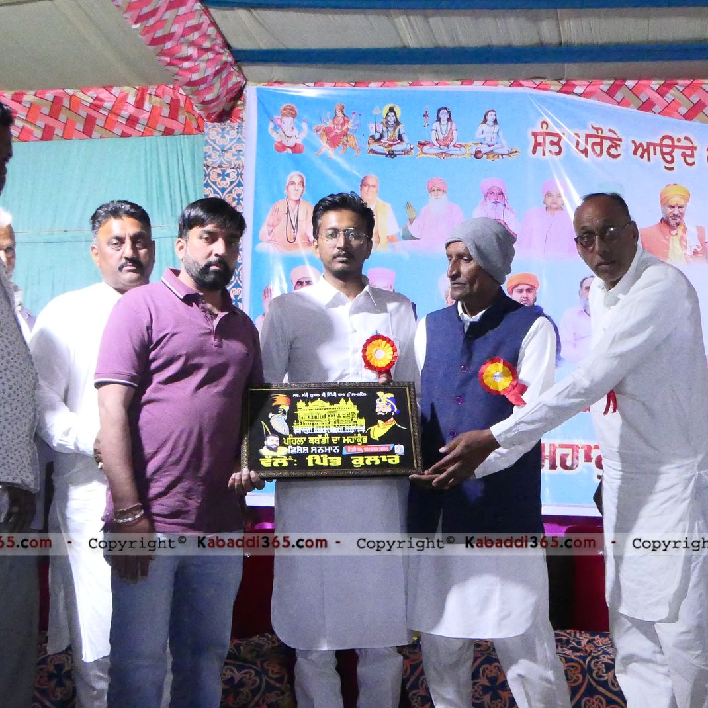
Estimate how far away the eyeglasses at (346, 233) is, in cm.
383.6
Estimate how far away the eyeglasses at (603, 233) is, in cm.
363.5
